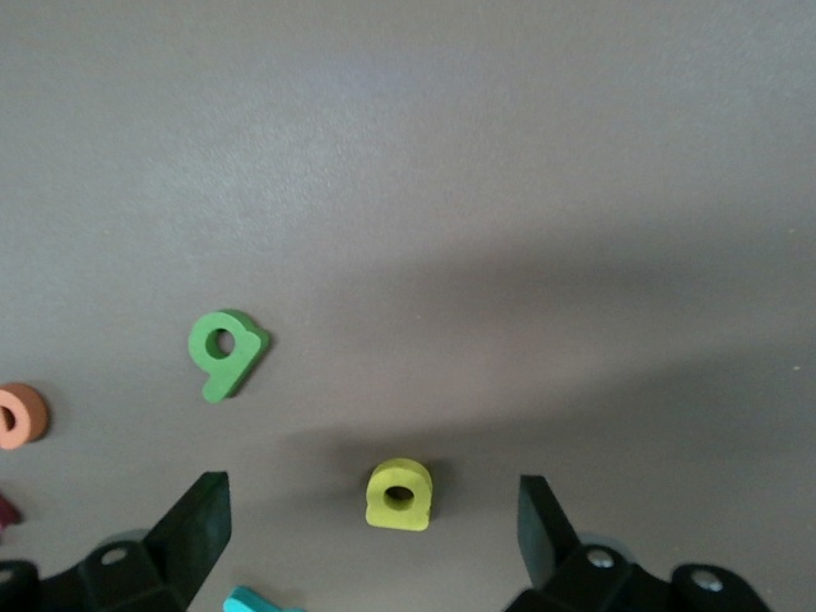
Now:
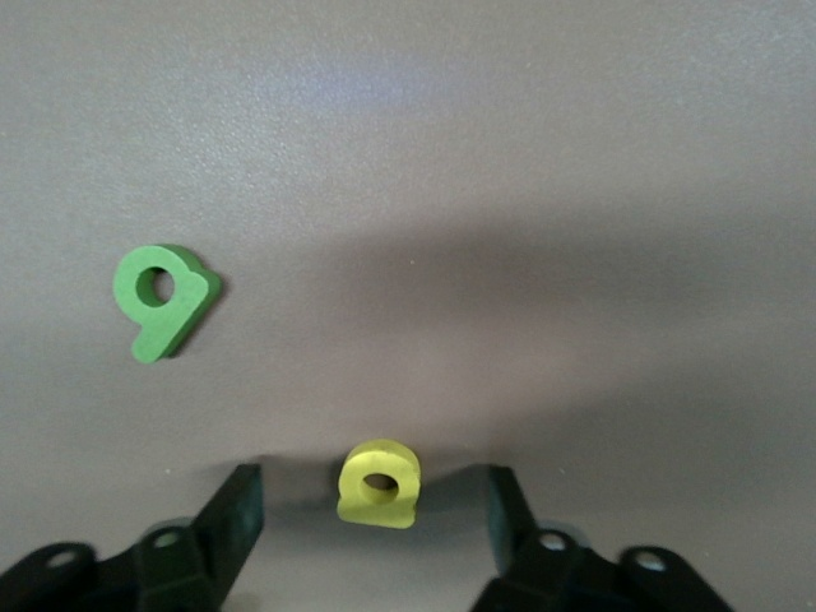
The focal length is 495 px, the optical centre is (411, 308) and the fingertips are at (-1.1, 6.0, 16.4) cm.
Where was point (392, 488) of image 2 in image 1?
[409, 498]
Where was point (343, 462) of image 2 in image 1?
[369, 477]
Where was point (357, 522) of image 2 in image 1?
[383, 526]
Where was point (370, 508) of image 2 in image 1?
[392, 514]
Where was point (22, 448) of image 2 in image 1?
[115, 471]
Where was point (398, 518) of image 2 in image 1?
[415, 522]
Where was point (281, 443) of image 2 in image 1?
[319, 462]
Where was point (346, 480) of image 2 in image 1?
[371, 492]
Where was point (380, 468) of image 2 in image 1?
[399, 482]
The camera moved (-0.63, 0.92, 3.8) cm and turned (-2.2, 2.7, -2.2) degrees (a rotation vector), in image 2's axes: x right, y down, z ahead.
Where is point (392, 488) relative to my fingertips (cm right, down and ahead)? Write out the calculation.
In image 1: (409, 498)
Lens distortion: small
Corrected for the turn = (409, 498) rotated by (2.2, -2.7, 2.2) degrees = (379, 476)
Shift in x = 379 − 392 = -13 px
Pixels from centre = 379 − 411 = -32 px
Depth = (focal length × move right − pixels from centre × move ahead) / shift = (495 × (-0.63) − (-32) × 3.8) / (-13) = (-311.85 − (-121.6)) / (-13) = -190.25 / (-13) = 14.6 cm
Right of the camera = (x − centre x) × depth / focal length = (392 − 411) × 14.6 / 495 = -0.6 cm
Down from the camera = (y − centre y) × depth / focal length = (488 − 308) × 14.6 / 495 = 5.3 cm
Offset = (right, down, depth) − fingertips = (-0.6, 5.3, 14.6) − (-1.1, 6.0, 16.4) = (0.5, -0.7, -1.8) cm
Between the fingers? yes
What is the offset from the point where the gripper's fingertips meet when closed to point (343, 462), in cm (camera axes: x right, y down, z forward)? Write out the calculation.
In image 1: (369, 477)
Lens distortion: small
Corrected for the turn = (369, 477) rotated by (2.2, -2.7, 2.2) degrees = (340, 455)
Shift in y = 455 − 462 = -7 px, too small to triangulate
Depth by eye ≈ 15.4 cm
Right of the camera = (x − centre x) × depth / focal length = (343 − 411) × 15.4 / 495 = -2.1 cm
Down from the camera = (y − centre y) × depth / focal length = (462 − 308) × 15.4 / 495 = 4.8 cm
Offset = (right, down, depth) − fingertips = (-2.1, 4.8, 15.4) − (-1.1, 6.0, 16.4) = (-1.0, -1.2, -1.0) cm
Between the fingers? maybe
